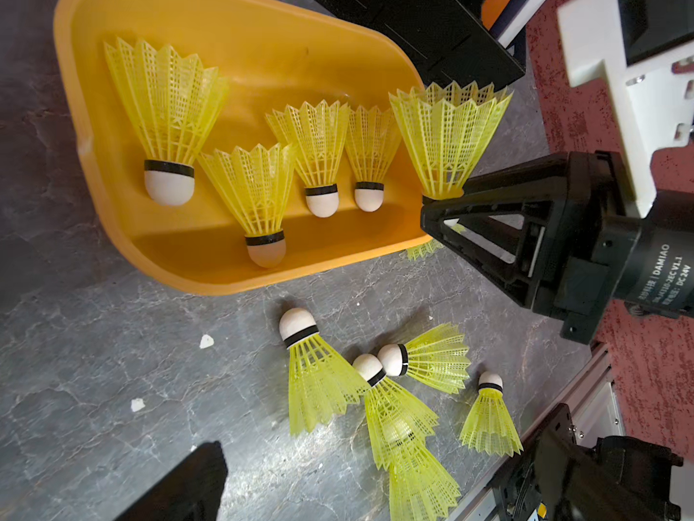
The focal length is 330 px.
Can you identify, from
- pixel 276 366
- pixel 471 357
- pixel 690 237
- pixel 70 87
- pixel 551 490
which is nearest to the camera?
pixel 551 490

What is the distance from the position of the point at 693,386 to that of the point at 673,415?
66 mm

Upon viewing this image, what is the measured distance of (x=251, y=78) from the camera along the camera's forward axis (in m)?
0.269

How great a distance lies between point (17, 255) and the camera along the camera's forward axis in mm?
194

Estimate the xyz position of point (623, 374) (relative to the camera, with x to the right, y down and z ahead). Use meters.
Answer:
(0.536, 0.207, 0.573)

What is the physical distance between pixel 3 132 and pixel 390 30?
30.9 cm

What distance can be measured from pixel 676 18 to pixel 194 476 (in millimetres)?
209

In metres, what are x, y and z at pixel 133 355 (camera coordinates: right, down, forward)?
(-0.128, 0.054, 0.212)

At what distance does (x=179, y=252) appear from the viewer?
0.229 meters

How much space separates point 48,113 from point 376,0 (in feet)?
0.877

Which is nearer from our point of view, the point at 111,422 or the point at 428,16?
the point at 111,422

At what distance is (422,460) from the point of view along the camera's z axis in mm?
271

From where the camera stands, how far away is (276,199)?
0.229 metres

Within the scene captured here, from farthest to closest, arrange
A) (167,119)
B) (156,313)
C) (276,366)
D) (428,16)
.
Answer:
(428,16) → (276,366) → (156,313) → (167,119)

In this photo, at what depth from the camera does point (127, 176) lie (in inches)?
8.66

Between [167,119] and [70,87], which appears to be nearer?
[70,87]

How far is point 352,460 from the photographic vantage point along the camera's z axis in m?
0.277

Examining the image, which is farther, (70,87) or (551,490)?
(70,87)

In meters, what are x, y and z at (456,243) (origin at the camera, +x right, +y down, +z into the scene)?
(0.068, -0.009, 0.196)

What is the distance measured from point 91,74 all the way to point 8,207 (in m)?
0.080

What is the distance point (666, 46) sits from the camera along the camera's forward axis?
11.5 centimetres

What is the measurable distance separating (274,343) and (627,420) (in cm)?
72.7

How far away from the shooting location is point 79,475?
0.192 metres
